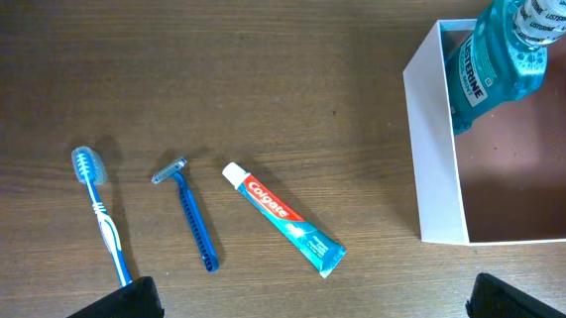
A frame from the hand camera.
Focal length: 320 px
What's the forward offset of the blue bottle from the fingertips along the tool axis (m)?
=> 0.178 metres.
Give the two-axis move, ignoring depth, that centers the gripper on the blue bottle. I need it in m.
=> Right 0.132 metres and up 0.044 metres.
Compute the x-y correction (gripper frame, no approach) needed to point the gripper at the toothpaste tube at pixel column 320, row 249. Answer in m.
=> Right 0.003 metres and down 0.128 metres.
